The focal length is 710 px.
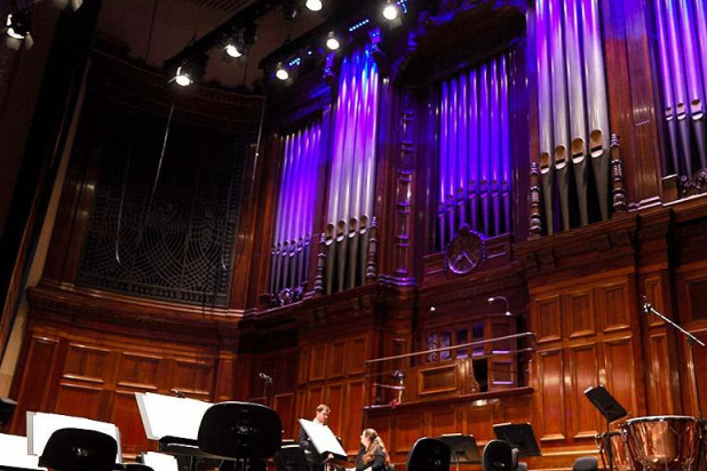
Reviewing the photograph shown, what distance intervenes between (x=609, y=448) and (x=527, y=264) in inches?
126

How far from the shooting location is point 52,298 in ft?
36.2

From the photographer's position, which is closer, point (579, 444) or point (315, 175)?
point (579, 444)

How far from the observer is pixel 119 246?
11.9m

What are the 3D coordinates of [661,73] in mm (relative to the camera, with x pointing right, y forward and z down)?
(3681, 8412, -1928)

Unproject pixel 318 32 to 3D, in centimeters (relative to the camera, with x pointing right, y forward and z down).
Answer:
(-56, 1189, -332)

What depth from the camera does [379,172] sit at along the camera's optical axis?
10763 mm

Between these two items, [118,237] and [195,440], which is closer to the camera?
[195,440]

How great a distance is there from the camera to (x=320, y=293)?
1063 cm

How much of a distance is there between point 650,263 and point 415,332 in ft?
11.5

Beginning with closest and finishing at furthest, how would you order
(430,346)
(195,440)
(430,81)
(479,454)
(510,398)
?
(195,440), (479,454), (510,398), (430,346), (430,81)

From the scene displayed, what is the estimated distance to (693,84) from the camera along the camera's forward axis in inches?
316

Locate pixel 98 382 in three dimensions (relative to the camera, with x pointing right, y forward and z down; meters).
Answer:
(-3.91, 11.05, 2.27)

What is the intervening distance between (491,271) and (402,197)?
215 cm

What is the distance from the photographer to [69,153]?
39.1 feet

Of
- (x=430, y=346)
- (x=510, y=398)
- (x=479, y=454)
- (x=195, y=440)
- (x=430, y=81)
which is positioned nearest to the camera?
(x=195, y=440)

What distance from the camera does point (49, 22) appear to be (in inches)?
416

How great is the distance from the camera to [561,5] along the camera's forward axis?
9.33 metres

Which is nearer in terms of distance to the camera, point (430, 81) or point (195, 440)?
point (195, 440)

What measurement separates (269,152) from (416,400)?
6.16 meters

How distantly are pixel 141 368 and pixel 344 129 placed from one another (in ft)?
16.3

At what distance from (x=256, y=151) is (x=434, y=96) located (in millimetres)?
3437

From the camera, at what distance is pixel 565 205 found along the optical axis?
826 centimetres
